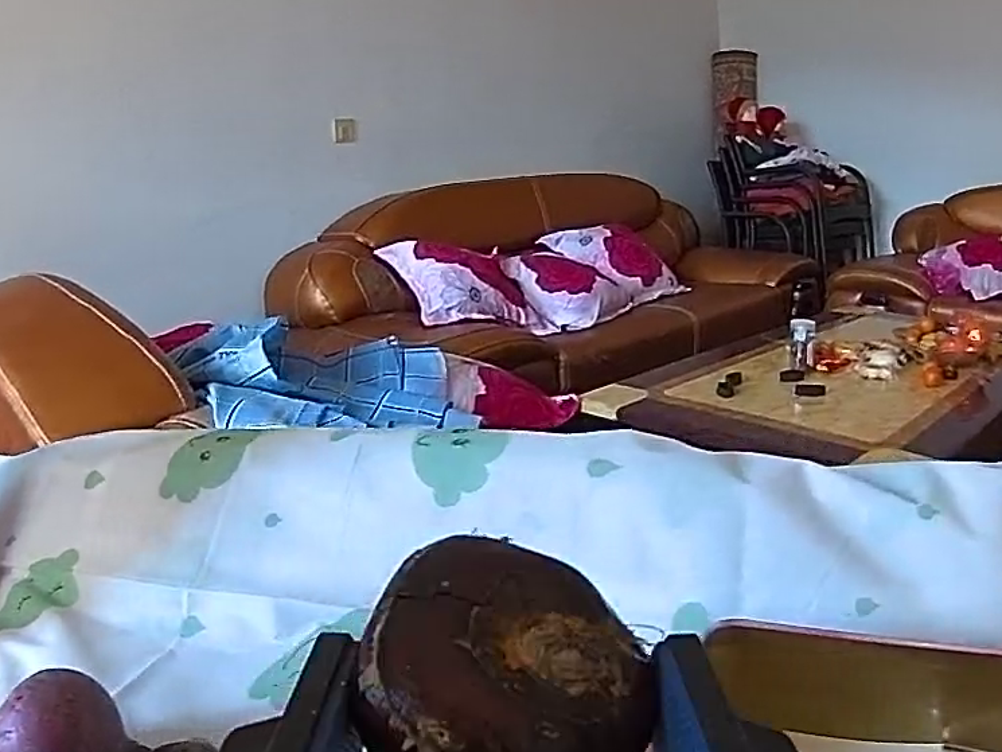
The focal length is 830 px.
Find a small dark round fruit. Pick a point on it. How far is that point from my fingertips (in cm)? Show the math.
Where the fingertips would meet: at (507, 670), depth ~ 12.9 cm
Small dark round fruit: at (505, 682), depth ~ 10.2 cm
Ahead = object depth - fingertip depth = 10.2 - 12.9 = -2.7 cm
Right of the fingertips ~ -0.1 cm
Down from the fingertips ~ -0.6 cm
Straight-line distance = sqrt(ahead**2 + right**2 + down**2) = sqrt((-2.7)**2 + (-0.1)**2 + (-0.6)**2) = 2.8 cm
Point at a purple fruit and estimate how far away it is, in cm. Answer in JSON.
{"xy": [57, 735], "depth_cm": 22.4}
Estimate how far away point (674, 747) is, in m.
0.100
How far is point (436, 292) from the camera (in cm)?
244.6
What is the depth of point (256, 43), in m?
2.519
